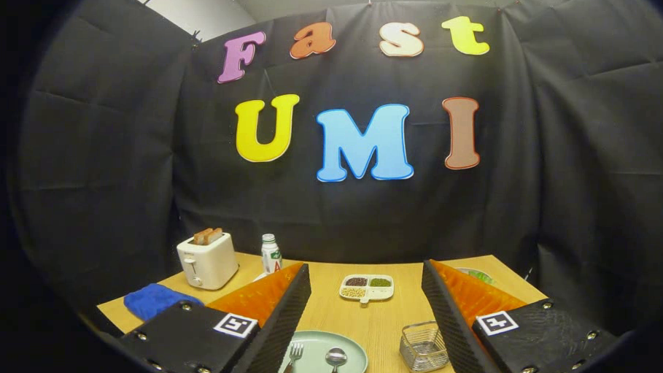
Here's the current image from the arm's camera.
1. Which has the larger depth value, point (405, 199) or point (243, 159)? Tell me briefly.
Ranking point (405, 199) and point (243, 159) by depth, the farther comes out as point (243, 159).
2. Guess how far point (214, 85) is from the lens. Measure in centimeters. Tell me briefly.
The camera sees point (214, 85) at a depth of 59.9 centimeters.
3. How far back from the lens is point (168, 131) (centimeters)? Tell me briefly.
Point (168, 131) sits 62.5 centimeters from the camera.
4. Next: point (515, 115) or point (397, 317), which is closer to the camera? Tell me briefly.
Of point (515, 115) and point (397, 317), nearest the camera position is point (397, 317).
